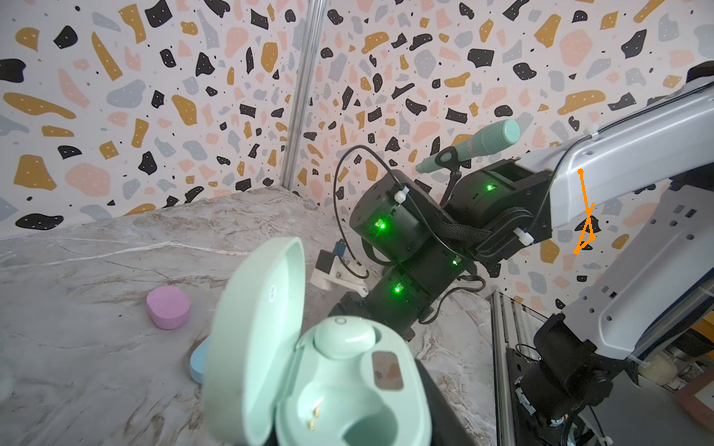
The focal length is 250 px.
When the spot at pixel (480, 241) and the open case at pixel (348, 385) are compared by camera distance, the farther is the spot at pixel (480, 241).
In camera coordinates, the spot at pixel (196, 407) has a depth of 264 mm.
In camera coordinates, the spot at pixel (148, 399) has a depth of 257 mm.
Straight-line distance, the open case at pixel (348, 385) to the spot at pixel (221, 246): 490 mm.
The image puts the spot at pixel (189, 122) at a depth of 533 mm.
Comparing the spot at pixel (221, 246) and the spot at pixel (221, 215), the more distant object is the spot at pixel (221, 215).
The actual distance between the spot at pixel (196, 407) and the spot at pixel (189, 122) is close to 512 mm.
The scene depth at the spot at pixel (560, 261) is 615 mm.
